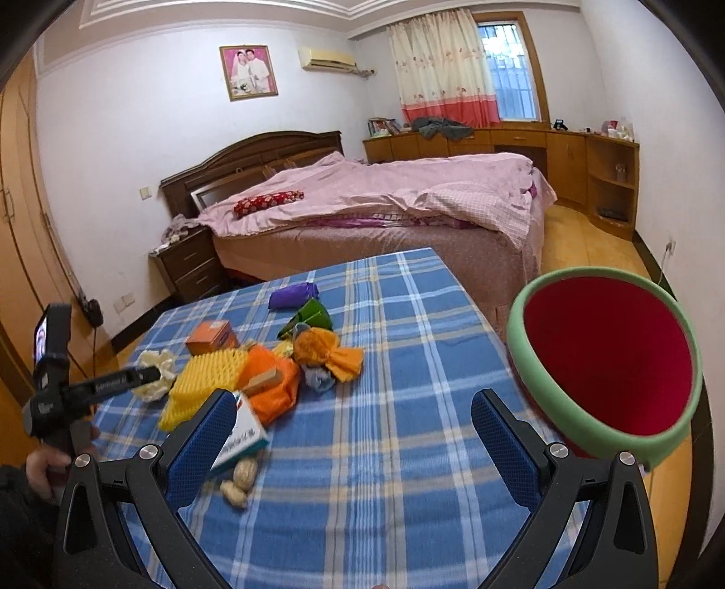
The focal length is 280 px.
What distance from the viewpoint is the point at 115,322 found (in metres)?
1.51

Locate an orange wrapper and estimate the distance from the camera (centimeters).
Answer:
[328, 351], 26.3 centimeters

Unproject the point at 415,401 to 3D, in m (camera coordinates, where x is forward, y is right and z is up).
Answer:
(0.218, 0.048, -0.074)

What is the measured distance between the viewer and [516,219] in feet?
2.22

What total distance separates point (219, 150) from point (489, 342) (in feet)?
8.23

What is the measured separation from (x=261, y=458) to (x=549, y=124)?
3.63m

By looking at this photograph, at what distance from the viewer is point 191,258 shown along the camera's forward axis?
1.65m

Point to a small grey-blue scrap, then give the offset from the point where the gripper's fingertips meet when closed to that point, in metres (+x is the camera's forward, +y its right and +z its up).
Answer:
(319, 378), offset (0.120, -0.034, -0.026)

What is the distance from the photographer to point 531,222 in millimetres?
736

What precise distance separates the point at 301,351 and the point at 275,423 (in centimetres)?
7.0

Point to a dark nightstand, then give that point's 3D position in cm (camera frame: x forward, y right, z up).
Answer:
(190, 263), at (165.1, -112.8, 32.0)

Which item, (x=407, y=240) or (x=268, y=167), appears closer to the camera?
(x=407, y=240)

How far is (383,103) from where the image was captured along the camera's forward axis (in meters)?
3.07

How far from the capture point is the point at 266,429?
8.77 inches

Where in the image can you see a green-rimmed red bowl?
[602,358]

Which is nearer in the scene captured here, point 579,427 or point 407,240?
point 579,427

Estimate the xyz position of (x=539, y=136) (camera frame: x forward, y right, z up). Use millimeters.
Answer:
(1952, 1847, 1749)

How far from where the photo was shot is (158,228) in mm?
1671

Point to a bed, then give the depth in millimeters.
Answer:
(384,200), 948 millimeters

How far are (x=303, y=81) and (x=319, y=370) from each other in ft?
10.90

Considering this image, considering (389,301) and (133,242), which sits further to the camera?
(133,242)

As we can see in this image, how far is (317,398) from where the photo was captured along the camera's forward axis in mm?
243
